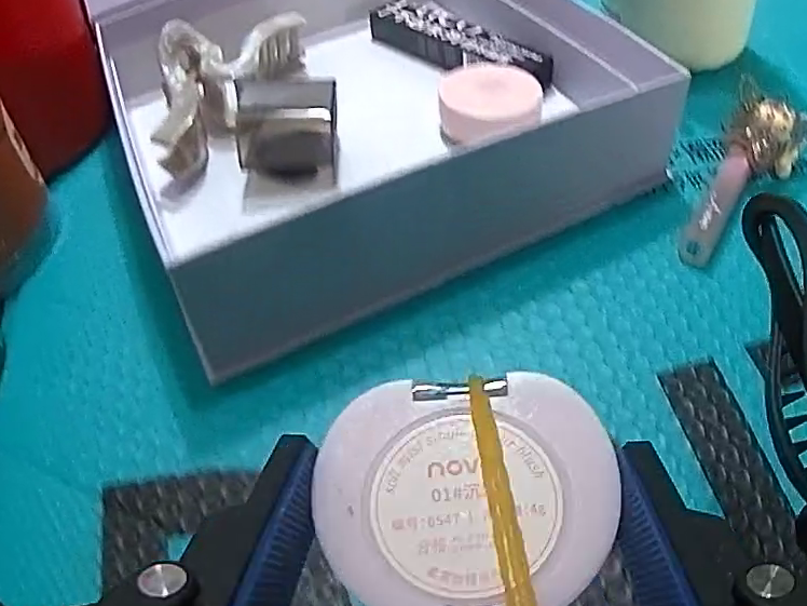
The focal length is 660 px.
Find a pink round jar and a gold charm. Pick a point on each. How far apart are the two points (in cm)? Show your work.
Pink round jar: at (490, 101), depth ≈ 29.8 cm
Gold charm: at (743, 165), depth ≈ 28.7 cm
Difference in the image plane ≈ 12.2 cm
Depth difference = 29.8 - 28.7 = 1.1 cm
Distance = √(difference in the image plane² + depth difference²) = √(12.2² + 1.1²) = 12.2 cm
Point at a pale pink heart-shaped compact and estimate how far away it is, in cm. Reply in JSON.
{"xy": [463, 500], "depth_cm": 10.7}
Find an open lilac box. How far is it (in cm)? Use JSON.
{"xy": [355, 155], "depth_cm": 30.5}
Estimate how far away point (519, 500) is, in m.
0.107
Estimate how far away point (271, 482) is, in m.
0.102
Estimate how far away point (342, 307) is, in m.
0.235
